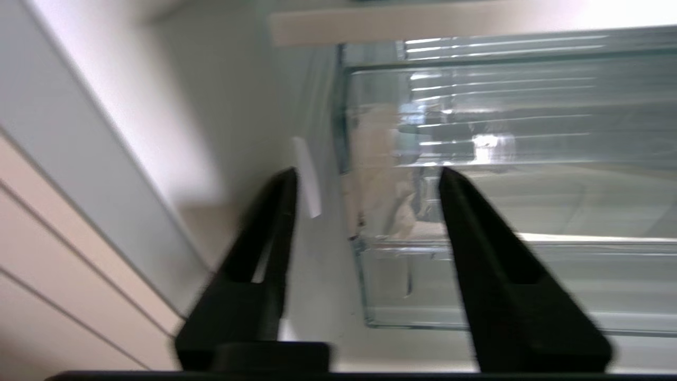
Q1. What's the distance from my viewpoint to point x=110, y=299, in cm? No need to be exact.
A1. 20 cm

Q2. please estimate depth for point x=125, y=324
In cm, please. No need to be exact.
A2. 22 cm

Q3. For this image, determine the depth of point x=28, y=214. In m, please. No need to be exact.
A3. 0.14 m

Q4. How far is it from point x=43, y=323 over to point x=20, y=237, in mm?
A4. 115 mm

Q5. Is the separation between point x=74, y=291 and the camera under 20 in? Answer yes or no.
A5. yes

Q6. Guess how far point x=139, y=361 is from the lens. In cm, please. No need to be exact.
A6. 27 cm

